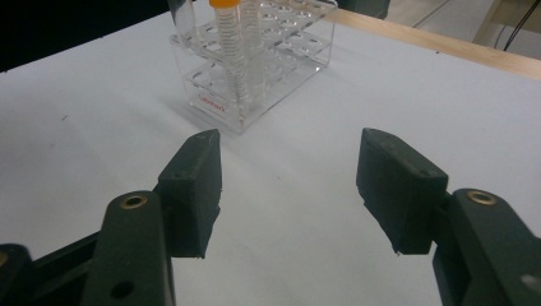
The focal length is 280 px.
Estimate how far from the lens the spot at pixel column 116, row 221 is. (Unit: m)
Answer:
0.064
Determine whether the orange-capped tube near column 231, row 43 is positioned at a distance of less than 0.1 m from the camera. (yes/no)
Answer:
No
